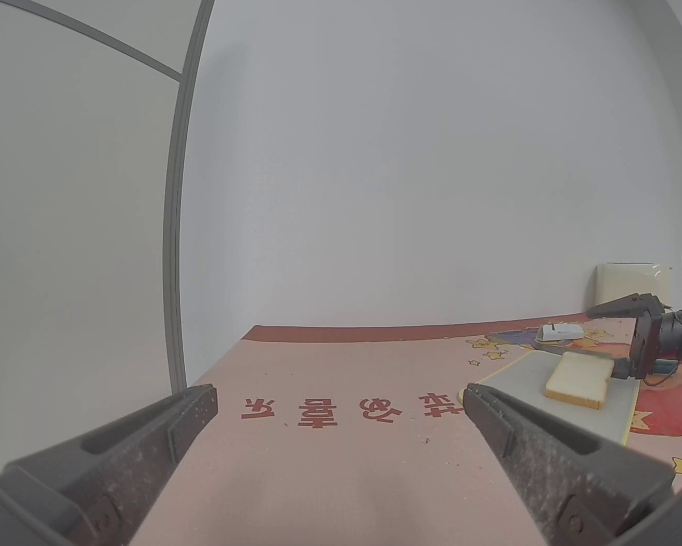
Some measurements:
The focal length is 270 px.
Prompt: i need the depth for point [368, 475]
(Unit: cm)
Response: around 19.1 centimeters

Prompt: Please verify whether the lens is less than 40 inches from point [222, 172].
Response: yep

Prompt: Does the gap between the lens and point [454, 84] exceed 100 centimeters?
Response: nope

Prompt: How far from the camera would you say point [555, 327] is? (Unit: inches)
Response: around 18.9 inches

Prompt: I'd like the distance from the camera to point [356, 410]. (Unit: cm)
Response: around 29.5 centimeters

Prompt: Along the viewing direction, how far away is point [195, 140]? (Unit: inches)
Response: around 24.3 inches

